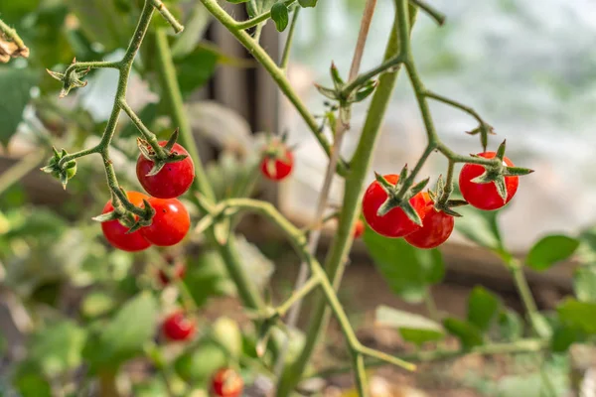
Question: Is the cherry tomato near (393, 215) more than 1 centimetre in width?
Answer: yes

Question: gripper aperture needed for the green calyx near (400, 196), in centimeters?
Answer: 2.2 centimetres

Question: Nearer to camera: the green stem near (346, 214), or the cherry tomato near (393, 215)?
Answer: The cherry tomato is the nearer one.

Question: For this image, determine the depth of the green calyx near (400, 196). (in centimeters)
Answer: 26.6 centimetres, roughly.

